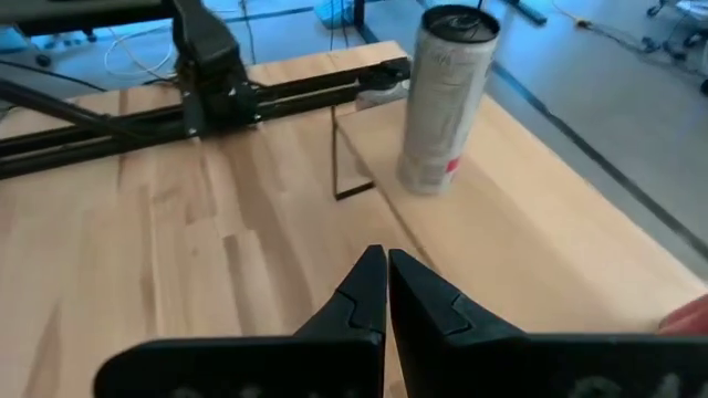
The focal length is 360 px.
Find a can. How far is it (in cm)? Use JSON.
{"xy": [458, 32], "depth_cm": 24.1}
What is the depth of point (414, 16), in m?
2.723
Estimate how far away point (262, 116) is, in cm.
63.7
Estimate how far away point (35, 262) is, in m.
0.453
